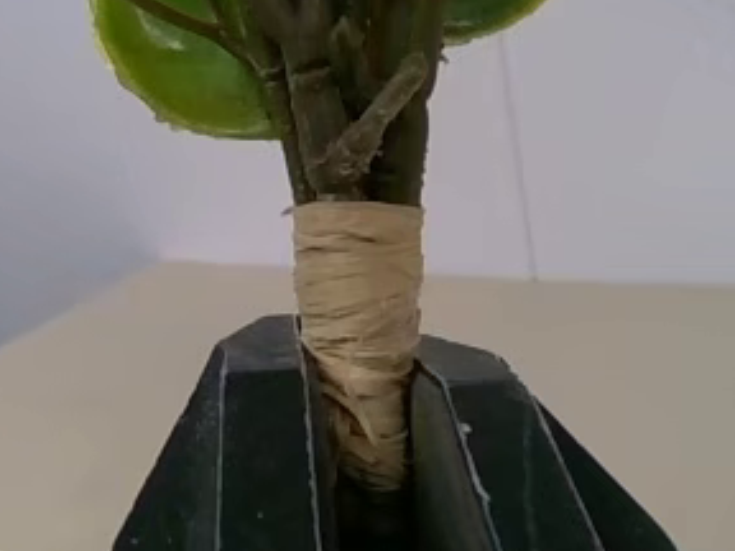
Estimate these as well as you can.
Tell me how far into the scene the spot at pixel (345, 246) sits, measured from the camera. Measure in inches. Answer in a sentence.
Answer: In this image, the depth of the spot at pixel (345, 246) is roughly 3.3in.
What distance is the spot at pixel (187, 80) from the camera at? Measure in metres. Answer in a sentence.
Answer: The distance between the lens and the spot at pixel (187, 80) is 0.099m.
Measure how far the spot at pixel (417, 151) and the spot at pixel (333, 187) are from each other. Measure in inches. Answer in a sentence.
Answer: In the real scene, the spot at pixel (417, 151) and the spot at pixel (333, 187) are separated by 0.3in, point to point.
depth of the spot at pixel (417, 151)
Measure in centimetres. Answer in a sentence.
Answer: From the lens, the spot at pixel (417, 151) is about 8.7cm away.
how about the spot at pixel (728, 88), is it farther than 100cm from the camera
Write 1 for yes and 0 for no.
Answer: 0
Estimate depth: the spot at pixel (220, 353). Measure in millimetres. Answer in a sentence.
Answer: Along the camera's viewing axis, the spot at pixel (220, 353) is 86mm out.
